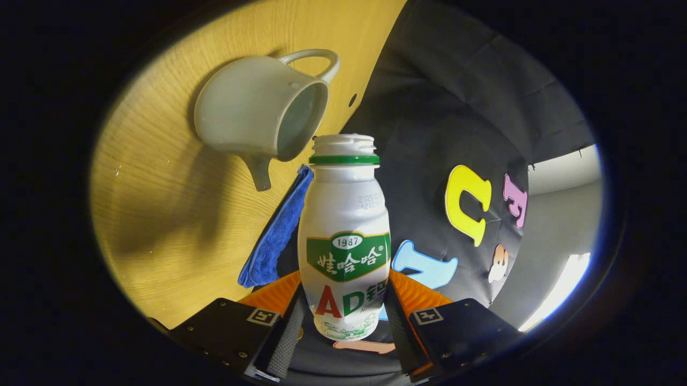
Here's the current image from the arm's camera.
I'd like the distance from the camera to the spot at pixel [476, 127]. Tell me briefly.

From the viewpoint of this photo, the spot at pixel [476, 127] is 56.6 cm away.

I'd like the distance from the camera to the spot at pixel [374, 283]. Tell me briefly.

From the viewpoint of this photo, the spot at pixel [374, 283] is 8.9 cm away.

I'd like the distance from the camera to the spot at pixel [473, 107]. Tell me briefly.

From the viewpoint of this photo, the spot at pixel [473, 107] is 52.3 cm away.

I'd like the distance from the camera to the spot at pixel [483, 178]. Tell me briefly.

From the viewpoint of this photo, the spot at pixel [483, 178] is 61.6 cm away.

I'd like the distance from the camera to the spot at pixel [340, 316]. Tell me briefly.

From the viewpoint of this photo, the spot at pixel [340, 316] is 8.9 cm away.

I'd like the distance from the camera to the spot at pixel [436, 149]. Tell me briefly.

From the viewpoint of this photo, the spot at pixel [436, 149] is 57.9 cm away.

